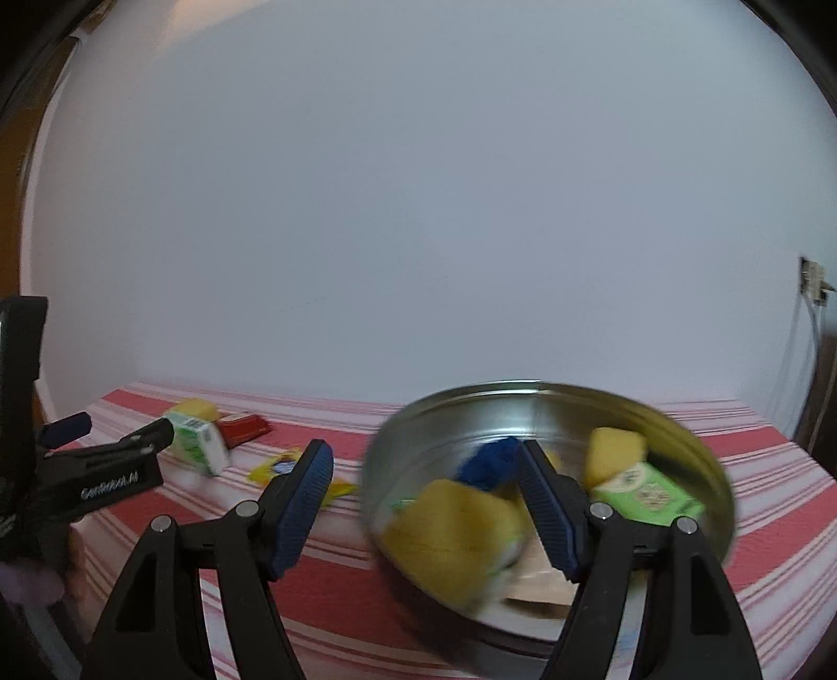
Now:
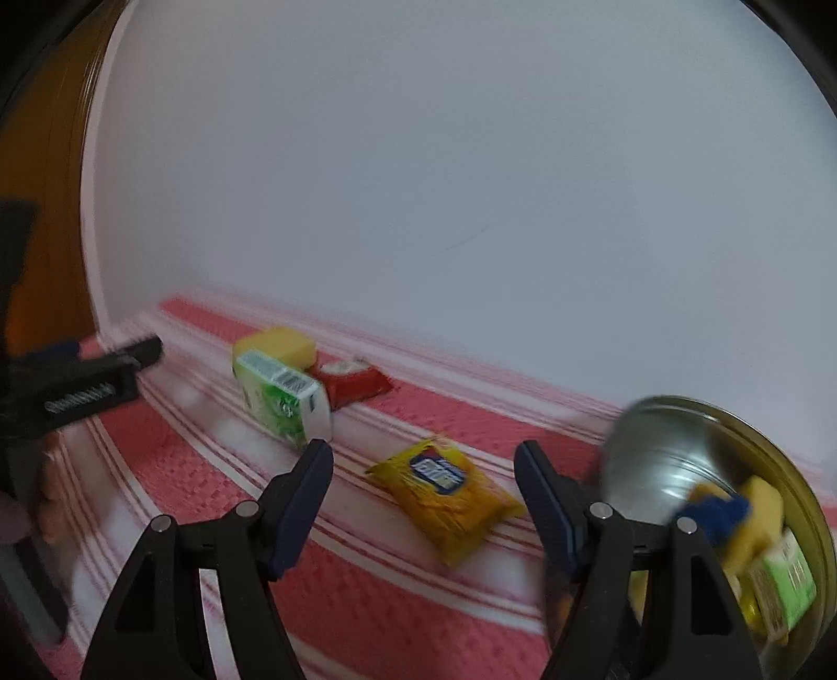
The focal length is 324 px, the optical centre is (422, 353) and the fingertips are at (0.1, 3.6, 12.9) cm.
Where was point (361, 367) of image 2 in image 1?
[246, 415]
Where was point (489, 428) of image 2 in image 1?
[342, 442]
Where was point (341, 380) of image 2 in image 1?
[231, 424]
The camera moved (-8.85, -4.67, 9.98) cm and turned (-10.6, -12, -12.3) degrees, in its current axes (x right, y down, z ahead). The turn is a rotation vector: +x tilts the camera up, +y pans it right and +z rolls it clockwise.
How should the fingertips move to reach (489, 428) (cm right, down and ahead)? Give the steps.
Same point in image 1: (342, 442)
Lens distortion: too large to triangulate
Depth by eye ≈ 29.3 cm
Right of the camera ≈ 6.3 cm
Down from the camera ≈ 7.0 cm
From the fingertips = (right, down, depth) − fingertips = (6.3, 7.0, 29.3) − (0.1, 3.6, 12.9) = (6.2, 3.4, 16.4) cm
Would closing now pinch that exact spot? no
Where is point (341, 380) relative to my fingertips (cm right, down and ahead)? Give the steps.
Same point in image 1: (231, 424)
Lens distortion: too large to triangulate
Depth by eye ≈ 28.0 cm
Right of the camera ≈ -7.2 cm
Down from the camera ≈ 2.4 cm
From the fingertips = (right, down, depth) − fingertips = (-7.2, 2.4, 28.0) − (0.1, 3.6, 12.9) = (-7.3, -1.2, 15.1) cm
Would closing now pinch that exact spot? no
